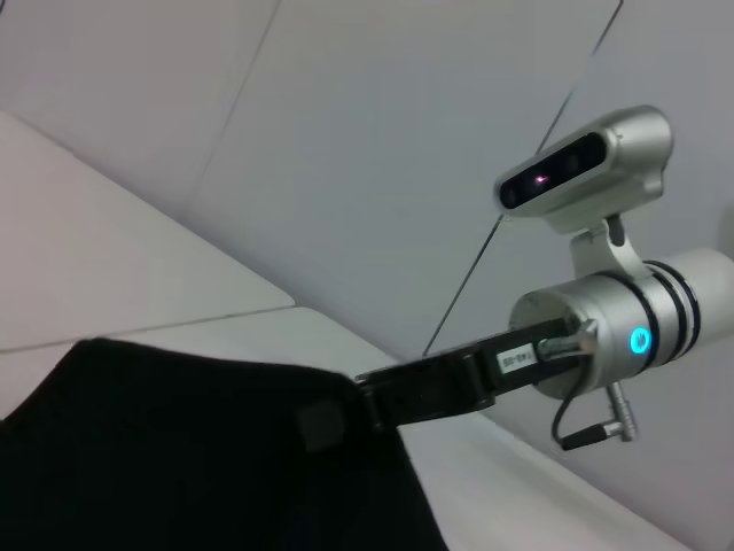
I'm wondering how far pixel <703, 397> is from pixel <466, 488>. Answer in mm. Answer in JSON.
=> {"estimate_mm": 321}
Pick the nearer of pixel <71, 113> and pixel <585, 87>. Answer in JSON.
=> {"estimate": "pixel <585, 87>"}
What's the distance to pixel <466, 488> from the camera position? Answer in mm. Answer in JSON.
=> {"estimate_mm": 608}
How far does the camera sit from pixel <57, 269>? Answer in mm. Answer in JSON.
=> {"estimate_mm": 617}
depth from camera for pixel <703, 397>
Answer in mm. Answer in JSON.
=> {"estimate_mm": 760}
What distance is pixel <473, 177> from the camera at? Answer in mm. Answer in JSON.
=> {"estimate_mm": 830}
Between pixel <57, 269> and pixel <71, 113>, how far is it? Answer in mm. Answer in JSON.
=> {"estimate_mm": 475}
